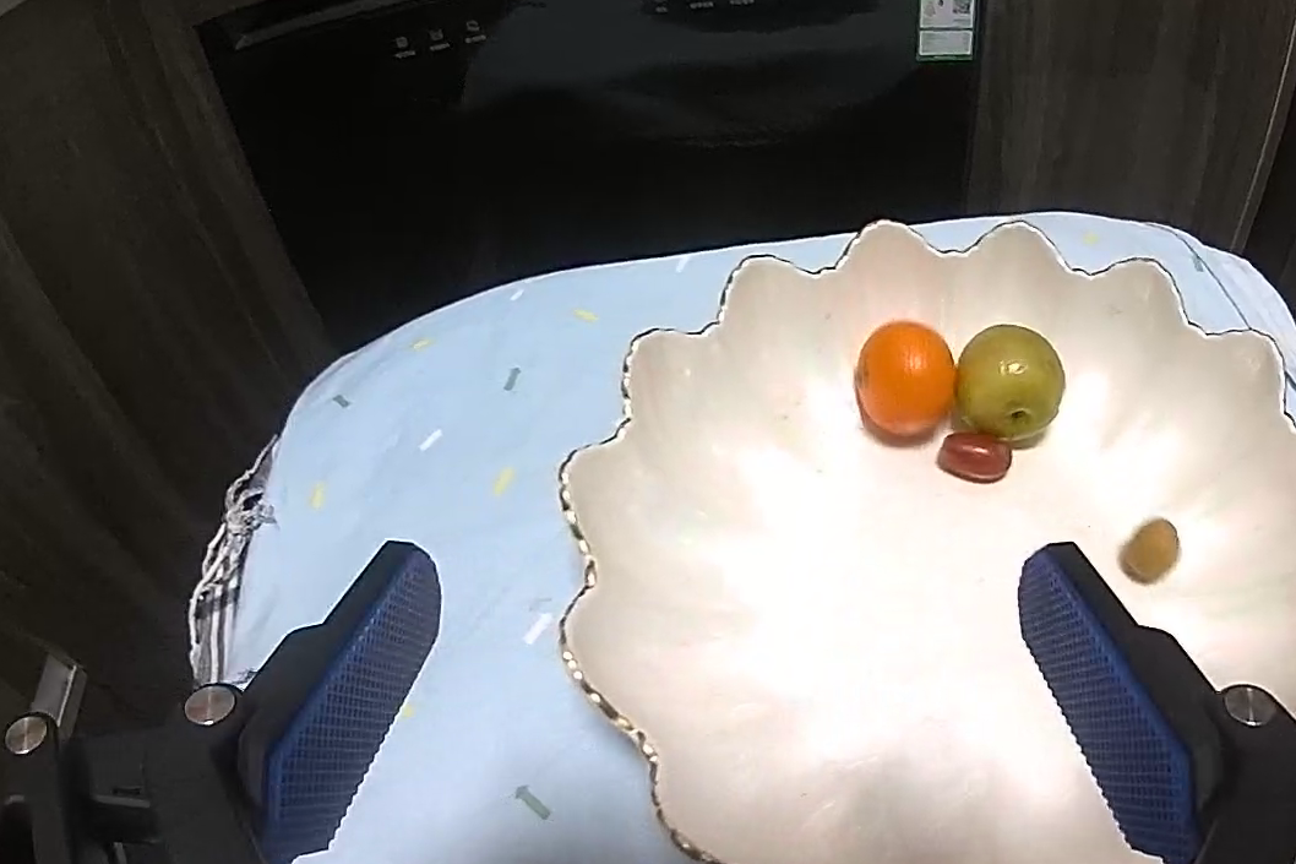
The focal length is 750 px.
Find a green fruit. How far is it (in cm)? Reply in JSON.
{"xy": [1006, 371], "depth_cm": 28.6}
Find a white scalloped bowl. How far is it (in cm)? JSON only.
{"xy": [795, 615], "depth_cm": 26.3}
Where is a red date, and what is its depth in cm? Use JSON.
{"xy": [972, 455], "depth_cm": 29.2}
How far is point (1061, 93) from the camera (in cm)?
53.5
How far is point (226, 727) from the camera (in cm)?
6.1
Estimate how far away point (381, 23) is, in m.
0.463
